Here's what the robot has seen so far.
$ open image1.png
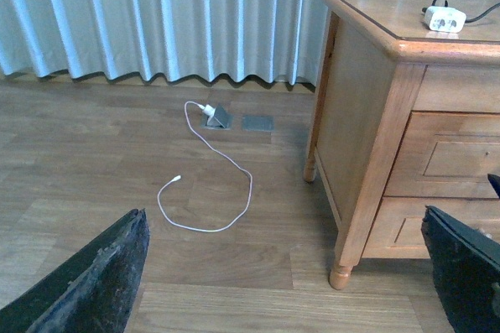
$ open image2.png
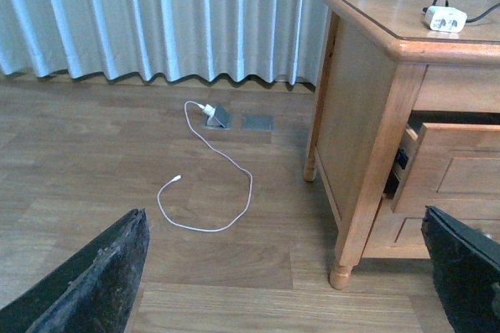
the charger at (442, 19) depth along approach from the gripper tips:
36.4cm
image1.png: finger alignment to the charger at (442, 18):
23.4cm right / 1.1cm up
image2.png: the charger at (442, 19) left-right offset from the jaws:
23.5cm right
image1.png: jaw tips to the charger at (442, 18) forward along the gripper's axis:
36.4cm
